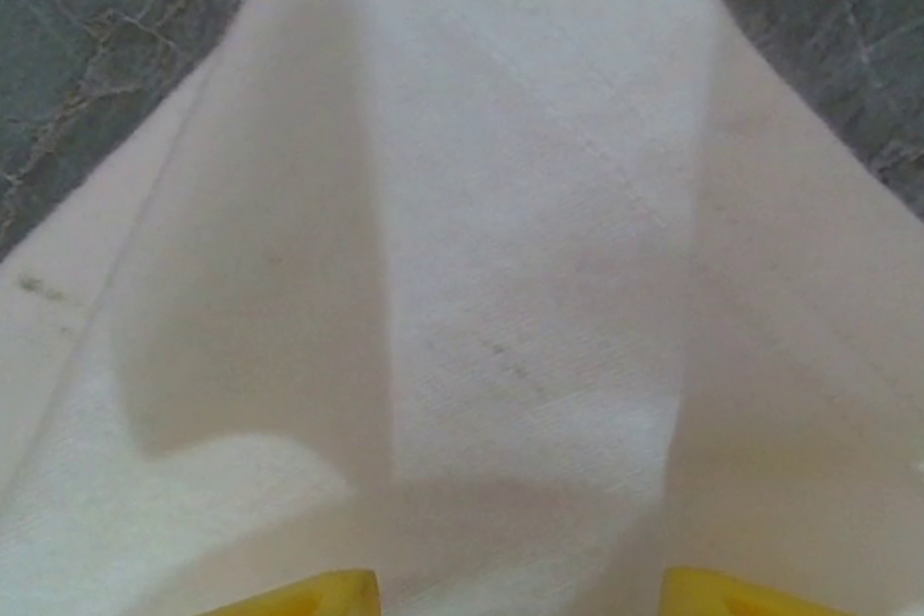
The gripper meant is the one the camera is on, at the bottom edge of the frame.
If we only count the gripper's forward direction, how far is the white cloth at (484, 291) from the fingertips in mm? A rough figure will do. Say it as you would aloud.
Twenty-two millimetres
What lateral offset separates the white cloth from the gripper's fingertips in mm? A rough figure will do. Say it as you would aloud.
Five millimetres left
